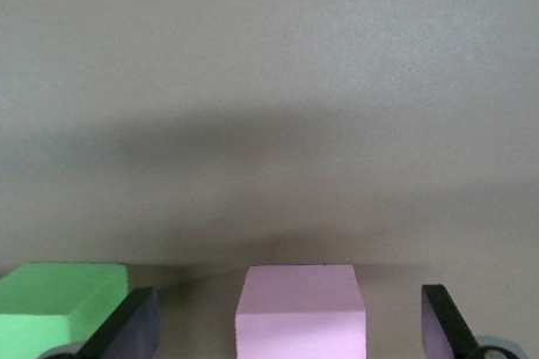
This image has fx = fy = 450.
An arm moving in from the image's left side grabs the first object it reaches horizontally. Which is it, the green block located at (41, 314) or the pink block located at (300, 324)? the green block
Going straight to the pink block located at (300, 324) from the green block located at (41, 314), does the wrist move toward the image's right or left side? right
